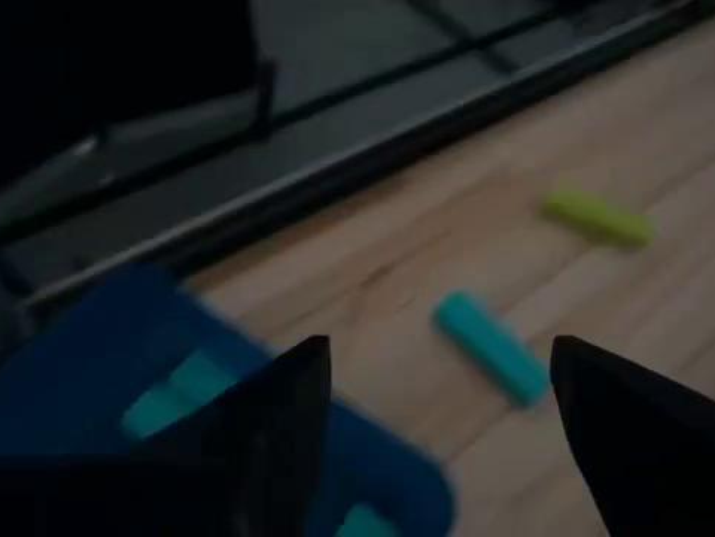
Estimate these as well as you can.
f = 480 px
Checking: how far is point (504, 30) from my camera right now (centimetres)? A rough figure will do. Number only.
200
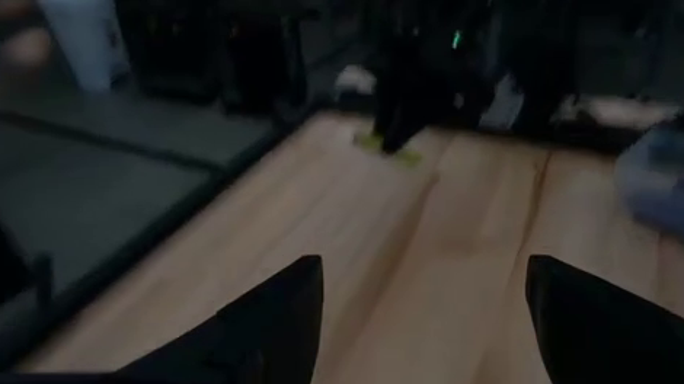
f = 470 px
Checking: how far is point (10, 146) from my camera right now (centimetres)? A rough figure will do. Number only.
269
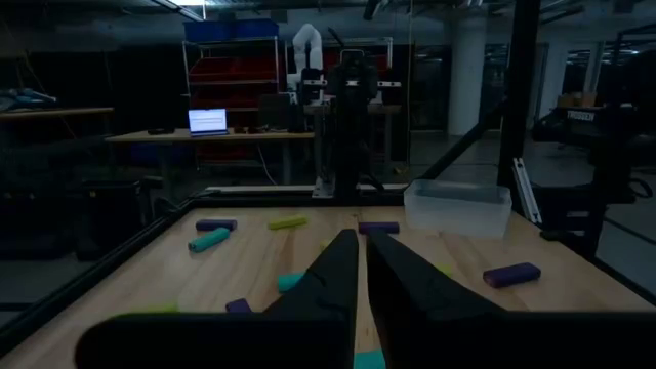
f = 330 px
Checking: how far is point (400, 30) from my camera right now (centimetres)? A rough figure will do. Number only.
486
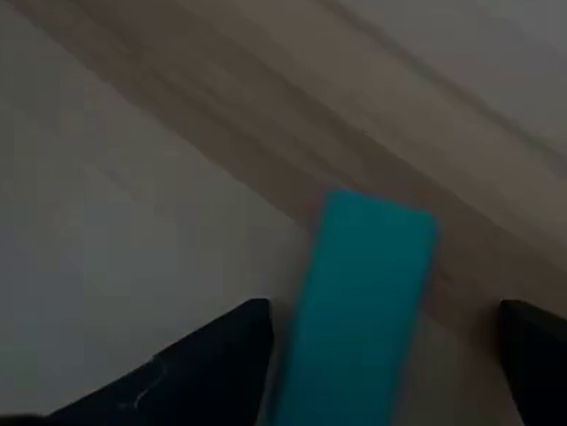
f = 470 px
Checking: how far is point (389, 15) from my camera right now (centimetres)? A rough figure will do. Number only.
12
